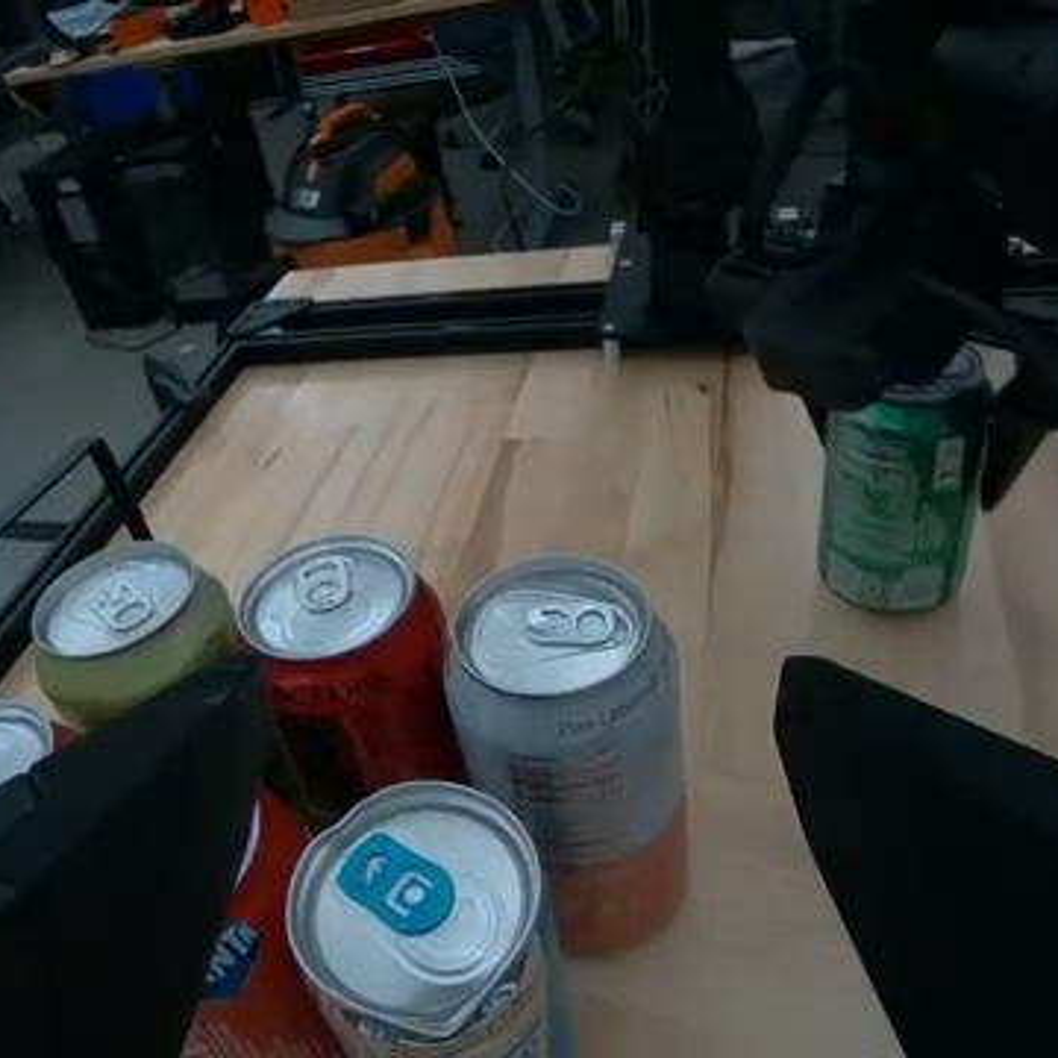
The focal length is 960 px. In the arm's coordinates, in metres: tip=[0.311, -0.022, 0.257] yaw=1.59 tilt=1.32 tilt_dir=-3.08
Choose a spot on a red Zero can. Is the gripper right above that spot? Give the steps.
Red Zero can: pixel (342, 615)
Spot straight below the gripper: below the picture
Gap right in the picture ≈ -0.057 m
Gap up in the picture ≈ 0.139 m
Picture right, in the arm's axes = (cos(yaw), sin(yaw)) = (cos(1.59), sin(1.59)) = (-0.019, 1.000)
Picture up, in the arm's axes = (-sin(yaw), cos(yaw)) = (-1.000, -0.019)
Move = gap right · picture right + gap up · picture up = -0.057 · (-0.019, 1.000) + 0.139 · (-1.000, -0.019) = (-0.138, -0.060) m
Target = tip + move = (0.311, -0.022) + (-0.138, -0.060) = (0.173, -0.082) m
Distance to move = √((-0.138)² + (-0.060)²) = 0.150 m
Lined up (within 0.02 m)? 0.150 ≥ 0.02, so no
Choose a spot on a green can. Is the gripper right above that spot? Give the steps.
Green can: pixel (903, 445)
Spot straight below the gripper: below the picture
Gap right in the picture ≈ 0.152 m
Gap up in the picture ≈ 0.257 m
Picture right, in the arm's axes = (cos(yaw), sin(yaw)) = (cos(1.59), sin(1.59)) = (-0.019, 1.000)
Picture up, in the arm's axes = (-sin(yaw), cos(yaw)) = (-1.000, -0.019)
Move = gap right · picture right + gap up · picture up = 0.152 · (-0.019, 1.000) + 0.257 · (-1.000, -0.019) = (-0.260, 0.147) m
Target = tip + move = (0.311, -0.022) + (-0.260, 0.147) = (0.051, 0.125) m
Distance to move = √((-0.260)² + 0.147²) = 0.299 m
Lined up (within 0.02 m)? 0.299 ≥ 0.02, so no
